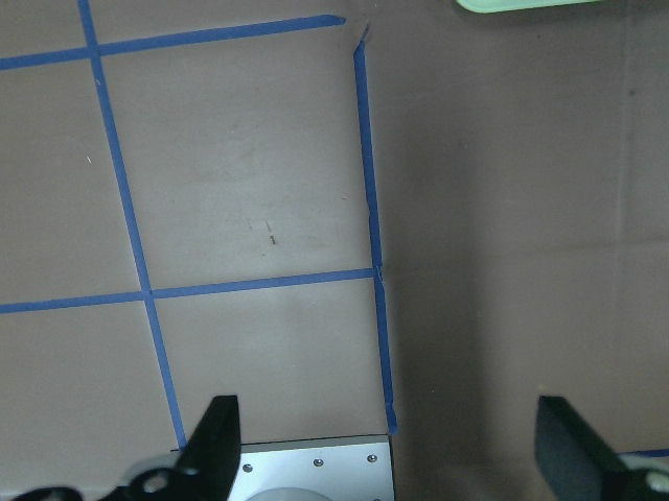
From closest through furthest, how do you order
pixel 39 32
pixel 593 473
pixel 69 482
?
pixel 593 473 < pixel 39 32 < pixel 69 482

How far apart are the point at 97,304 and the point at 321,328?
0.779ft

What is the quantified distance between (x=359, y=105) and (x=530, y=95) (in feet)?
0.514

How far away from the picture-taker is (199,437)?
0.351 ft

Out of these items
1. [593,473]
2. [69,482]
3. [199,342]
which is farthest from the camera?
[69,482]

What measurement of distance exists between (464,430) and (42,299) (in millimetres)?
480

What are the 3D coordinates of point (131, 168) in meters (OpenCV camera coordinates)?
(-0.205, -0.079, 0.472)

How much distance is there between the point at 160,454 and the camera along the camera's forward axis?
0.569m

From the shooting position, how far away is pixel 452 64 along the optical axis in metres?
0.440

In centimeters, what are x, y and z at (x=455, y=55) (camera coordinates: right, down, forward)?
(10.0, -17.5, 43.8)

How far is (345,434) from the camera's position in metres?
0.552

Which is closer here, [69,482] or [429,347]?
[429,347]

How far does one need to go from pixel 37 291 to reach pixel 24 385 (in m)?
0.119

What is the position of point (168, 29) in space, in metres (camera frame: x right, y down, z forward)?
(-0.156, -0.197, 0.435)

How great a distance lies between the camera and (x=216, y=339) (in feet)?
1.717

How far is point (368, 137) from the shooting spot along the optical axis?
459 millimetres

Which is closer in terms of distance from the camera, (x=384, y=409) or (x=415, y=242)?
(x=415, y=242)

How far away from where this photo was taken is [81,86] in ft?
1.478

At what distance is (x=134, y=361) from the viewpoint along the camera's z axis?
534mm

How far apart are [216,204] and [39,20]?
223 millimetres

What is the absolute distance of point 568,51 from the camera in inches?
17.12

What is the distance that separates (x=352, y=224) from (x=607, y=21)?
0.951 feet
